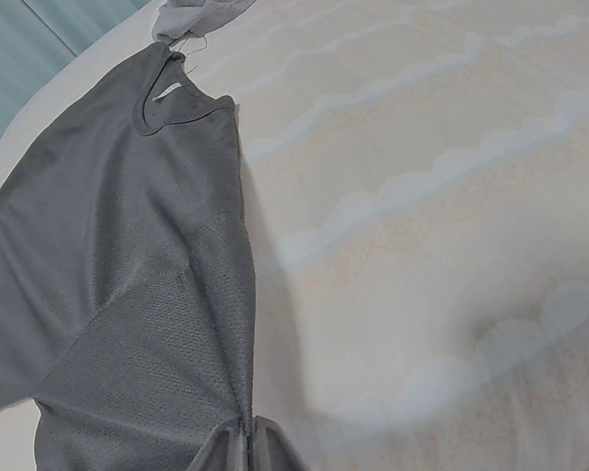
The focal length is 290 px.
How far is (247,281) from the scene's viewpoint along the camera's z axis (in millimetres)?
123

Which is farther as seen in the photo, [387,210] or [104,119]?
[104,119]

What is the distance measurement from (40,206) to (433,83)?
34.9 cm

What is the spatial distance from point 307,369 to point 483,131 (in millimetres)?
141

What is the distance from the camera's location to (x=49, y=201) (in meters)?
0.23

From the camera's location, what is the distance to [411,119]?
0.15m

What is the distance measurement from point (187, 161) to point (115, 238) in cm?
6.8

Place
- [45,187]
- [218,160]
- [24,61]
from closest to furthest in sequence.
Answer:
[218,160] < [45,187] < [24,61]

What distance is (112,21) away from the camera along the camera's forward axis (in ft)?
3.62

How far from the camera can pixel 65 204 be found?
21.3 centimetres

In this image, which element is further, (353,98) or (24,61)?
(24,61)

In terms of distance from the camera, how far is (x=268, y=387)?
10.5 centimetres

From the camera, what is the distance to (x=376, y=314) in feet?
0.36

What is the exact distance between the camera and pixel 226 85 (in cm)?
23.7

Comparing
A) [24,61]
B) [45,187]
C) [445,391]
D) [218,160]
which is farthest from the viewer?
[24,61]

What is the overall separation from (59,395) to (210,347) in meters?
0.10

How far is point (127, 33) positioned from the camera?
65.4 centimetres

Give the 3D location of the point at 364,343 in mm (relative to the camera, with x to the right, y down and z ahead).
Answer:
(27, 39, 104)

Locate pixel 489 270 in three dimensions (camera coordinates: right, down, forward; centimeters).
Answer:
(7.5, 1.2, 10.3)

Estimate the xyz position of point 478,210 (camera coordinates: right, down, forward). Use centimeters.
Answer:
(7.8, -1.2, 11.7)

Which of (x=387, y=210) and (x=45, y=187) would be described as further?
(x=45, y=187)
